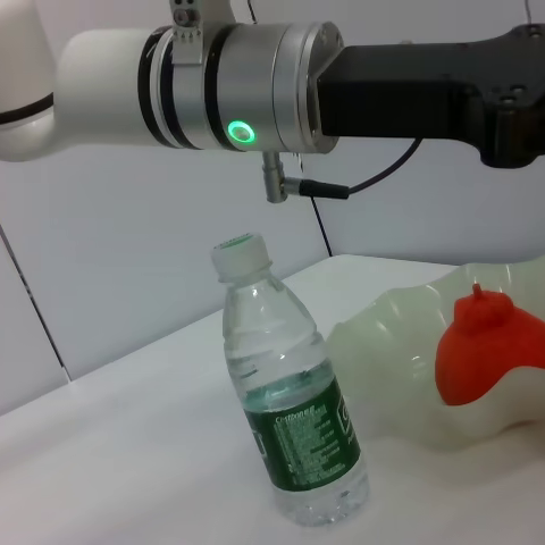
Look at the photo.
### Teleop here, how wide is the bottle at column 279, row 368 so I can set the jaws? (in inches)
It measures about 2.2 in.

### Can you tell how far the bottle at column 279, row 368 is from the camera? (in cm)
About 38.3 cm.

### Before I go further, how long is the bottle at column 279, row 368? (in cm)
Somewhere around 17.8 cm.

